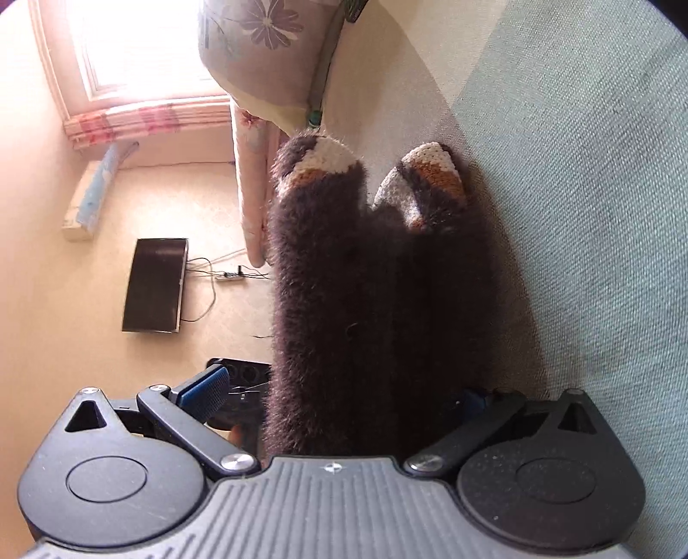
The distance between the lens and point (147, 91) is 90 in.
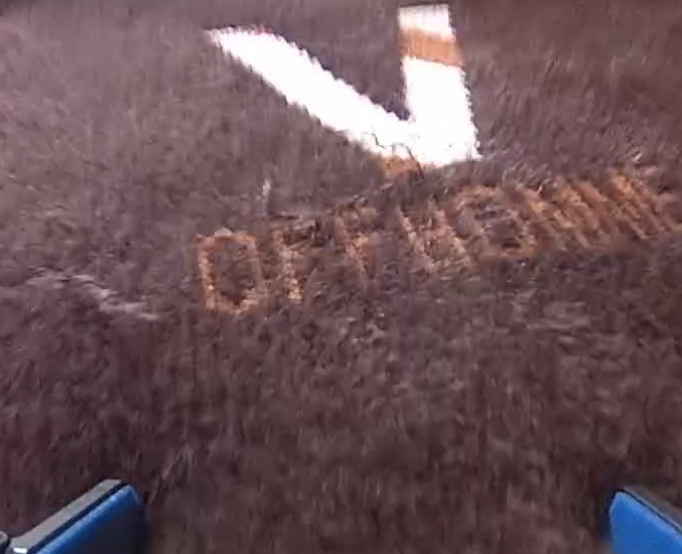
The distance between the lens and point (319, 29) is 13 in.
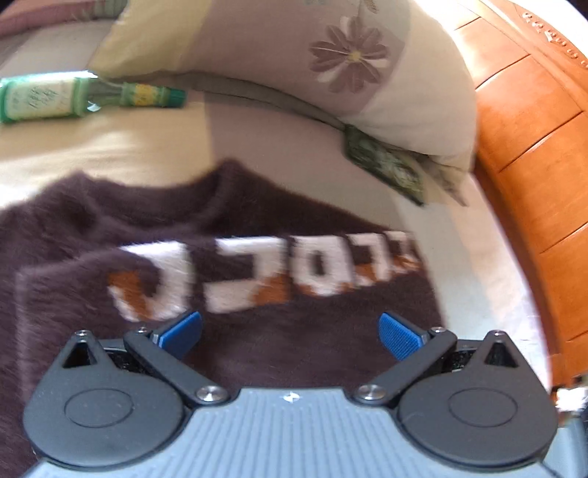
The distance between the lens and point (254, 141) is 12 in.
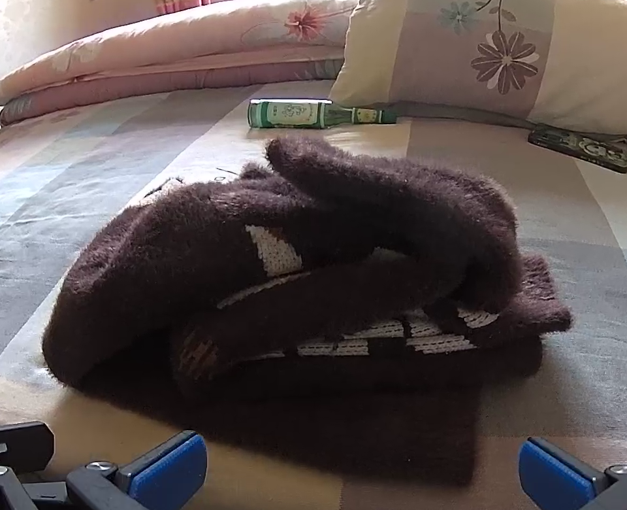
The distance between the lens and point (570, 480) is 4 in.
